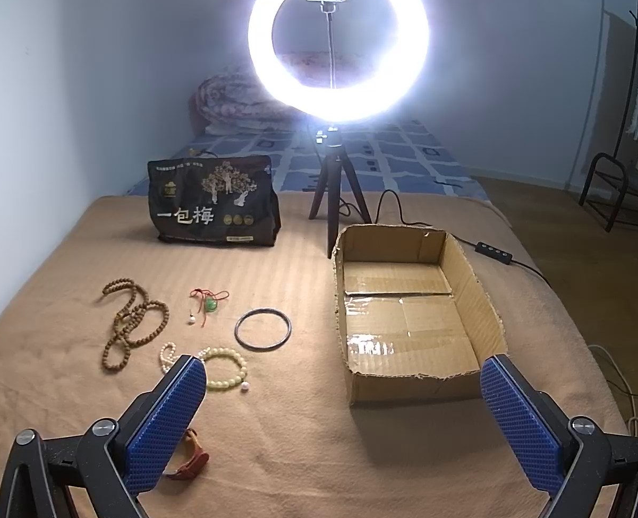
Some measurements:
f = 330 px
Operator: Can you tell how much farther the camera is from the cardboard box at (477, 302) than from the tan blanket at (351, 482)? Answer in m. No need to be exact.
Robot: ~0.12 metres.
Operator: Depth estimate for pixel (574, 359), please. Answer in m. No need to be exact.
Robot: ~0.33 metres.
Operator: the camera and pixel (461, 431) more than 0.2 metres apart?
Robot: Yes.
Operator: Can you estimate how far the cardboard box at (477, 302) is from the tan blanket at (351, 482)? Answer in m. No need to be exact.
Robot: ~0.26 metres.
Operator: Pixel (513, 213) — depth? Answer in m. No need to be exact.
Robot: ~1.40 metres.
